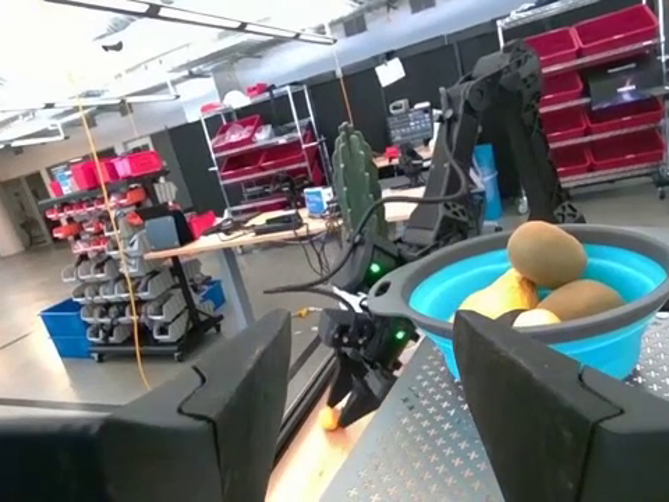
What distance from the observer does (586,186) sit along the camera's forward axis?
428.3 cm

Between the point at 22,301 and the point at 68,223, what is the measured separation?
2.368 m

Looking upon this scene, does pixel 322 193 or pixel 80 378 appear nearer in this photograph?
pixel 322 193

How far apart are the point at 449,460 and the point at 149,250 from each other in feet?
9.748

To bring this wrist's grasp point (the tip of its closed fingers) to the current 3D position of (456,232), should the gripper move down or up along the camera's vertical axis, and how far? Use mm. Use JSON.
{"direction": "up", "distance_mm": 43}

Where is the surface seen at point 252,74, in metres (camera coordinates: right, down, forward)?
(-0.986, -2.132, 5.450)

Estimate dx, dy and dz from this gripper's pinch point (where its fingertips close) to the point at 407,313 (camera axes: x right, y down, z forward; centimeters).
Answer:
(4.3, 2.5, 21.8)

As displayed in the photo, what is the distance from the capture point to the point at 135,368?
10.602 ft

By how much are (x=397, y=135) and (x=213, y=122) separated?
89.88 inches

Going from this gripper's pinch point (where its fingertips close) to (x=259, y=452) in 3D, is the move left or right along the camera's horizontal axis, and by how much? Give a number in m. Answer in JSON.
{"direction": "left", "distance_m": 0.023}

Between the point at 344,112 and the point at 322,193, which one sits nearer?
the point at 322,193

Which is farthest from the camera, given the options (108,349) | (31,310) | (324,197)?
(31,310)

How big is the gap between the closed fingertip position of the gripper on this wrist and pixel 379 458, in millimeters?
227

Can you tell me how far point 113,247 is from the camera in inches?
123.03

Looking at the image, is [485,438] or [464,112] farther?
[464,112]

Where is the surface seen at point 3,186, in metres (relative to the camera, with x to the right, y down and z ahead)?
(-4.177, -0.819, 5.634)

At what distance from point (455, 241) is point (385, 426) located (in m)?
0.279

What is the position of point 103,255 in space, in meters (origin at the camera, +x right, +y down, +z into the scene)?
(-1.666, 0.034, 3.239)

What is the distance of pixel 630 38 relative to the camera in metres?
3.804

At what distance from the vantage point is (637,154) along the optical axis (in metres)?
4.056

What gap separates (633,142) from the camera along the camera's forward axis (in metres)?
4.057

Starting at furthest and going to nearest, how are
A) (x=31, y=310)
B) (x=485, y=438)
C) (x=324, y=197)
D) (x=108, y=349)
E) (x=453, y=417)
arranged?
(x=31, y=310) → (x=108, y=349) → (x=324, y=197) → (x=453, y=417) → (x=485, y=438)

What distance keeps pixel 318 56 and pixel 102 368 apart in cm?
395.5

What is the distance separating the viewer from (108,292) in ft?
10.769

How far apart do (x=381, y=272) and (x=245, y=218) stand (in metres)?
2.575

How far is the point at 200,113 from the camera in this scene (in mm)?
5575

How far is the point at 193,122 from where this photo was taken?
5.580 m
